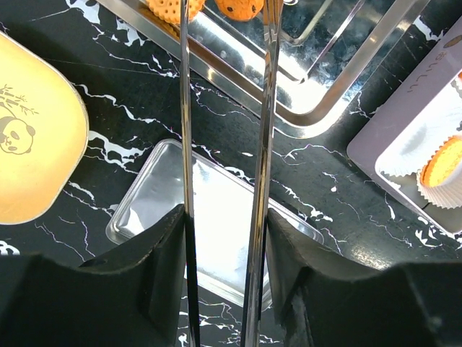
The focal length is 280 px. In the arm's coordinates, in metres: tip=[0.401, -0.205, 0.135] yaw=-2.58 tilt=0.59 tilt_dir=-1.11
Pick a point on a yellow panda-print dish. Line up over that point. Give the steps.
Yellow panda-print dish: pixel (44, 118)
Where the gripper would land: (221, 160)
Gap right in the picture ≈ -0.152 m
Gap up in the picture ≈ 0.039 m
Picture right, in the arm's axes = (cos(yaw), sin(yaw)) = (cos(-2.58), sin(-2.58)) = (-0.846, -0.533)
Picture up, in the arm's axes = (-sin(yaw), cos(yaw)) = (0.533, -0.846)
Move = gap right × picture right + gap up × picture up = -0.152 × (-0.846, -0.533) + 0.039 × (0.533, -0.846) = (0.149, 0.048) m
New position = tip + move = (0.401, -0.205) + (0.149, 0.048) = (0.550, -0.157) m
Distance to move = √(0.149² + 0.048²) = 0.157 m
Already lined up (within 0.02 m)? 0.157 ≥ 0.02, so no
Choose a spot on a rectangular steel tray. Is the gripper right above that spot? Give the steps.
Rectangular steel tray: pixel (224, 199)
Where the gripper would land: (221, 160)
Gap right in the picture ≈ 0.003 m
Gap up in the picture ≈ -0.038 m
Picture right, in the arm's axes = (cos(yaw), sin(yaw)) = (cos(-2.58), sin(-2.58)) = (-0.846, -0.533)
Picture up, in the arm's axes = (-sin(yaw), cos(yaw)) = (0.533, -0.846)
Move = gap right × picture right + gap up × picture up = 0.003 × (-0.846, -0.533) + (-0.038) × (0.533, -0.846) = (-0.023, 0.031) m
New position = tip + move = (0.401, -0.205) + (-0.023, 0.031) = (0.378, -0.174) m
Distance to move = √((-0.023)² + 0.031²) = 0.039 m
Lined up (within 0.02 m)? 0.039 ≥ 0.02, so no
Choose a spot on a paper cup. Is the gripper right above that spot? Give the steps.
Paper cup: pixel (437, 123)
Where the gripper would land: (221, 160)
Gap right in the picture ≈ 0.183 m
Gap up in the picture ≈ 0.040 m
Picture right, in the arm's axes = (cos(yaw), sin(yaw)) = (cos(-2.58), sin(-2.58)) = (-0.846, -0.533)
Picture up, in the arm's axes = (-sin(yaw), cos(yaw)) = (0.533, -0.846)
Move = gap right × picture right + gap up × picture up = 0.183 × (-0.846, -0.533) + 0.040 × (0.533, -0.846) = (-0.133, -0.131) m
New position = tip + move = (0.401, -0.205) + (-0.133, -0.131) = (0.268, -0.336) m
Distance to move = √((-0.133)² + (-0.131)²) = 0.187 m
Lined up (within 0.02 m)? 0.187 ≥ 0.02, so no
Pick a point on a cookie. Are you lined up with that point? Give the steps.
Cookie: pixel (247, 11)
Where the gripper would land: (221, 160)
Gap right in the picture ≈ 0.021 m
Gap up in the picture ≈ 0.123 m
Picture right, in the arm's axes = (cos(yaw), sin(yaw)) = (cos(-2.58), sin(-2.58)) = (-0.846, -0.533)
Picture up, in the arm's axes = (-sin(yaw), cos(yaw)) = (0.533, -0.846)
Move = gap right × picture right + gap up × picture up = 0.021 × (-0.846, -0.533) + 0.123 × (0.533, -0.846) = (0.048, -0.115) m
New position = tip + move = (0.401, -0.205) + (0.048, -0.115) = (0.449, -0.320) m
Distance to move = √(0.048² + (-0.115)²) = 0.125 m
Lined up (within 0.02 m)? 0.125 ≥ 0.02, so no
